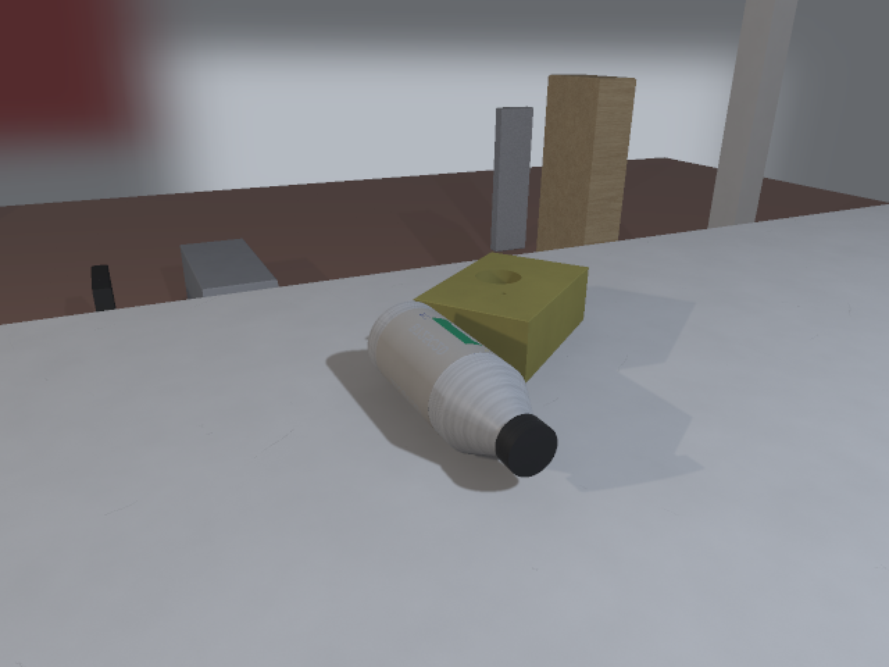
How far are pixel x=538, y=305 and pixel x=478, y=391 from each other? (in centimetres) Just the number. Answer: 14.2
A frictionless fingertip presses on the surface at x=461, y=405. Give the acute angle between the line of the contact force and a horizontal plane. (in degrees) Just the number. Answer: 28
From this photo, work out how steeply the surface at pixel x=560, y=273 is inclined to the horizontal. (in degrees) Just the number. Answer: 0
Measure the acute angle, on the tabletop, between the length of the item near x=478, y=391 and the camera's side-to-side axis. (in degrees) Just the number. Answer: 63
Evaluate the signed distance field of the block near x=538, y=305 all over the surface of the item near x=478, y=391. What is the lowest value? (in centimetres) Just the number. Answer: 0.6
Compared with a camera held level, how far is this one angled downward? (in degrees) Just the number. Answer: 23
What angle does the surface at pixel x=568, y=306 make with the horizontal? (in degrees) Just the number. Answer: 90
